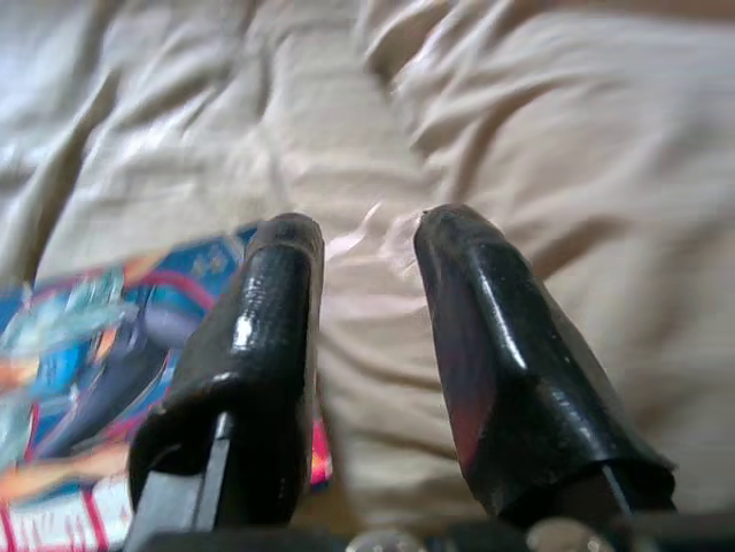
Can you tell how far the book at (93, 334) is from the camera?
24.3 centimetres
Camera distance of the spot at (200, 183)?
31.7 centimetres
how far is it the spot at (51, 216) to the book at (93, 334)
11.1 centimetres
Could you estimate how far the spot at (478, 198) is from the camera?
23.2 centimetres
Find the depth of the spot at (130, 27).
43.8 centimetres
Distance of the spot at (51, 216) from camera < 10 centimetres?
No
